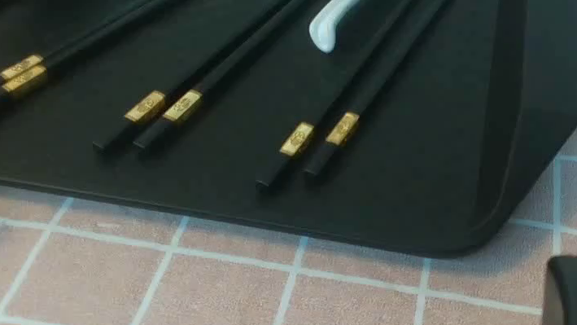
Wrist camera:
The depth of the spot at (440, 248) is 27.3 centimeters.
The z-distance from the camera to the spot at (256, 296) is 27.7 centimeters.
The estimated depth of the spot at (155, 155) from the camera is 32.2 centimeters.
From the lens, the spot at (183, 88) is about 34.9 centimeters away.
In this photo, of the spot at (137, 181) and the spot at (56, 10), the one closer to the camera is the spot at (137, 181).
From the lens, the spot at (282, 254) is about 28.8 centimeters away.
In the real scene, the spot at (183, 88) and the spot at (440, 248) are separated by 14.6 centimeters, point to point.
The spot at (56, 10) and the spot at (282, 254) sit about 19.5 centimeters from each other.
